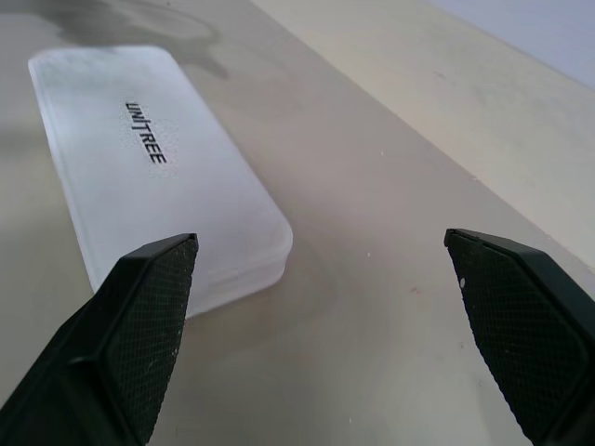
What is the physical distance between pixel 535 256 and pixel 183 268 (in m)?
0.078

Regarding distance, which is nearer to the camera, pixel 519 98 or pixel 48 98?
pixel 48 98

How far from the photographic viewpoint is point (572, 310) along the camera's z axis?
0.060 metres

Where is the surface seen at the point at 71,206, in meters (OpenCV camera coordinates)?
(-0.092, -0.007, 0.152)

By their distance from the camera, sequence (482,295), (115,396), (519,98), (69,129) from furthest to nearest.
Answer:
(519,98)
(69,129)
(482,295)
(115,396)

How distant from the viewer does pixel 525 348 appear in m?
0.069

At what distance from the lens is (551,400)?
6.2 cm

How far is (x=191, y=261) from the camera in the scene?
0.324ft

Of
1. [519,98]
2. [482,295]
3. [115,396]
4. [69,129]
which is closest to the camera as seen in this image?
[115,396]

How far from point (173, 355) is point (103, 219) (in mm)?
89

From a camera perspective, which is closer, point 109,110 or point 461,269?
point 461,269

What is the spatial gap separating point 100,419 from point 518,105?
1.639ft

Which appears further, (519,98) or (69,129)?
(519,98)

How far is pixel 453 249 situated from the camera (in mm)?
99

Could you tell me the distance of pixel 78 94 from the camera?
0.197m

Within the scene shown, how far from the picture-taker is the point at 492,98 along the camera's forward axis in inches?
16.65

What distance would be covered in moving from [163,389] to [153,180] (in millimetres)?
111

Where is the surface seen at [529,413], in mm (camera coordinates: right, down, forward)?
(44, 35, 67)

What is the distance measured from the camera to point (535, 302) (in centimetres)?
6.6

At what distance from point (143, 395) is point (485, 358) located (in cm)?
7.3

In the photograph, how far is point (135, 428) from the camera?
0.209 feet

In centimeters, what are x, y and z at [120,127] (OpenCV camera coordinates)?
(-8.7, -4.8, 18.5)
